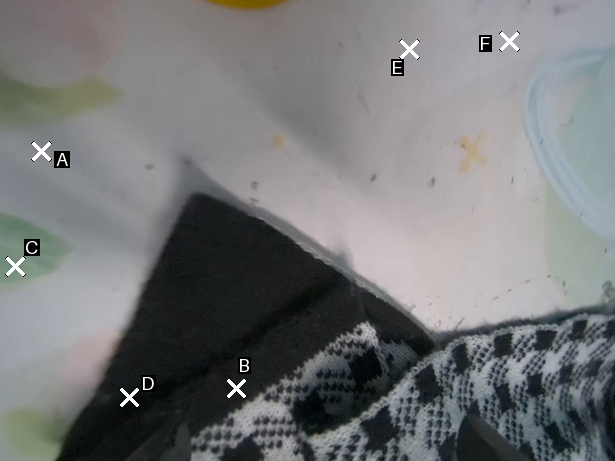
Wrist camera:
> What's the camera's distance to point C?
125 millimetres.
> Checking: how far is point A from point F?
228 millimetres.
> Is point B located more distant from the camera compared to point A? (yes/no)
Yes.
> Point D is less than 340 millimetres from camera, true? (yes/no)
Yes.
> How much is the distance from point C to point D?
70 millimetres.
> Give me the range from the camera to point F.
174 millimetres.
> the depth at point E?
157 millimetres.
